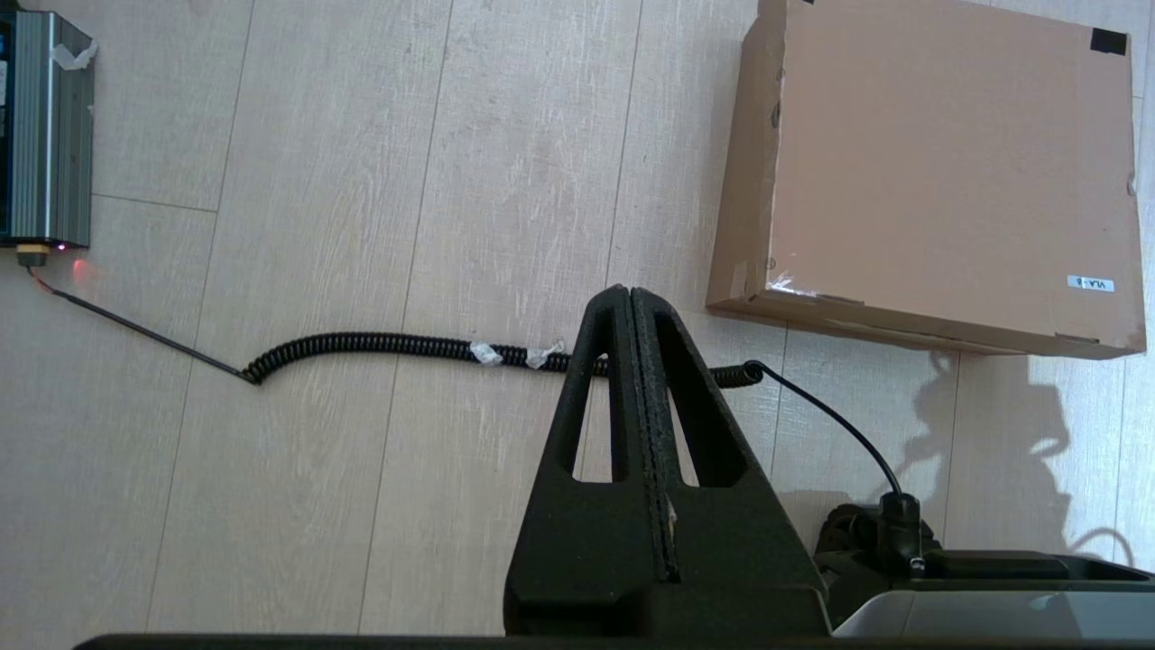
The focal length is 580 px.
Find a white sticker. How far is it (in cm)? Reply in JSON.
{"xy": [1076, 281], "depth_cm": 51.1}
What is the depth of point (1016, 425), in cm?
62.7
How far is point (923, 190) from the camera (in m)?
0.514
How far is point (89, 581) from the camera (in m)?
0.587
